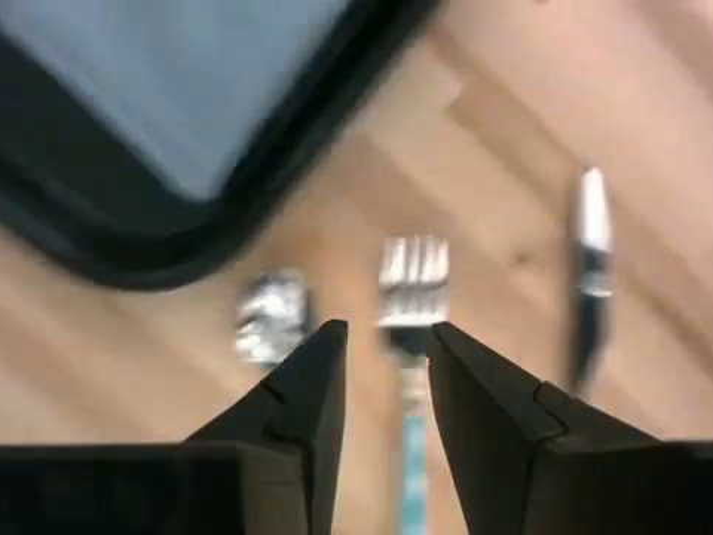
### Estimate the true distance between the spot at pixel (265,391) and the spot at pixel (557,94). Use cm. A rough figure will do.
19

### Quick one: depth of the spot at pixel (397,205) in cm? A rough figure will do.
22

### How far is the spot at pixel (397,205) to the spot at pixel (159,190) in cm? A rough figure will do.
10

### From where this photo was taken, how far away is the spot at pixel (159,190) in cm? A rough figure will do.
21

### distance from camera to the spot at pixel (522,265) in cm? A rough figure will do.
22

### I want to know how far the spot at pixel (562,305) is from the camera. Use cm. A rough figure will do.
22

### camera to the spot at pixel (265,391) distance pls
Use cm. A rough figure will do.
7

